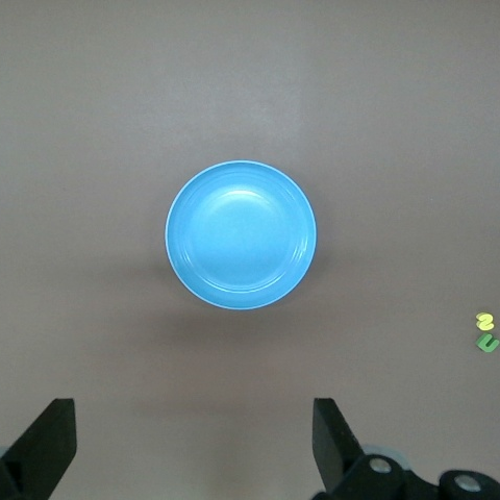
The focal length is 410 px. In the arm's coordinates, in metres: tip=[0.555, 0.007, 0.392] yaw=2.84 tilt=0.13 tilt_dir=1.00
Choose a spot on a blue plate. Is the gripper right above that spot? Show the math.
Blue plate: at (242, 234)
Going straight down, the gripper lands at: (223, 239)
Error right in the picture ≈ 0.025 m
Error up in the picture ≈ 0.006 m
Picture right, in the arm's axes = (cos(yaw), sin(yaw)) = (cos(2.84), sin(2.84)) = (-0.955, 0.297)
Picture up, in the arm's axes = (-sin(yaw), cos(yaw)) = (-0.297, -0.955)
Move = error right × picture right + error up × picture up = 0.025 × (-0.955, 0.297) + 0.006 × (-0.297, -0.955) = (-0.026, 0.002) m
Target = tip + move = (0.555, 0.007) + (-0.026, 0.002) = (0.529, 0.009) m
Length of the move = √((-0.026)² + 0.002²) = 0.026 m
Lined up (within 0.02 m)? 0.026 ≥ 0.02, so no
